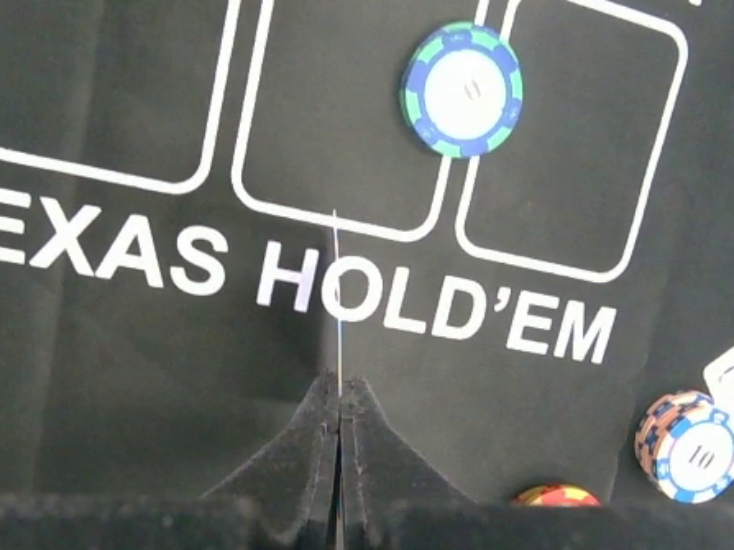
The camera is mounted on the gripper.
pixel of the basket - not in this picture
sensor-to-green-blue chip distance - 21.1 cm
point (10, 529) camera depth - 3.2 cm
